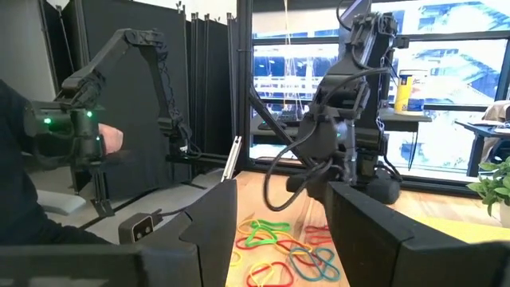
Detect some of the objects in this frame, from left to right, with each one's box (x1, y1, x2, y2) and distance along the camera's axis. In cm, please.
black folding screen: [63, 0, 191, 198], 197.9 cm
black folding screen: [188, 14, 233, 155], 261.7 cm
black desk: [250, 109, 432, 144], 102.5 cm
green rubber band: [251, 219, 291, 232], 48.7 cm
blue rubber band: [289, 247, 340, 282], 38.8 cm
red rubber band: [304, 226, 330, 234], 48.3 cm
red rubber band: [305, 235, 333, 246], 44.6 cm
yellow wipes canister: [394, 69, 429, 116], 102.4 cm
black desk: [455, 121, 510, 177], 203.1 cm

